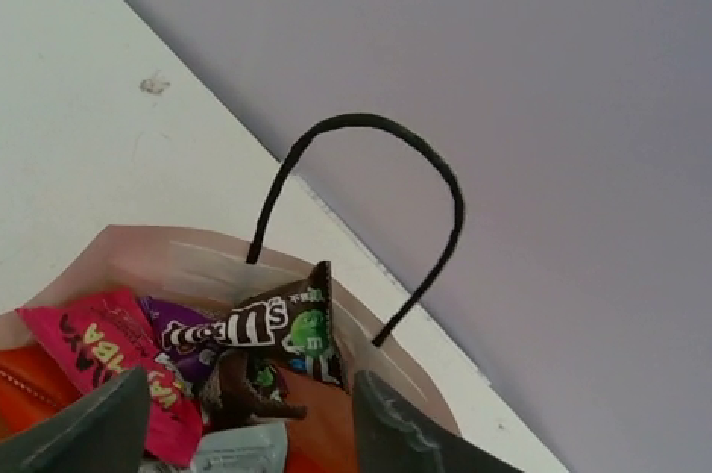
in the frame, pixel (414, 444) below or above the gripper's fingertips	Below.
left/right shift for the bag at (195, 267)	Left by 34 mm.
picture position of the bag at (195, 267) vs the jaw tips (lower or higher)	Higher.
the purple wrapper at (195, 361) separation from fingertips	147 mm.
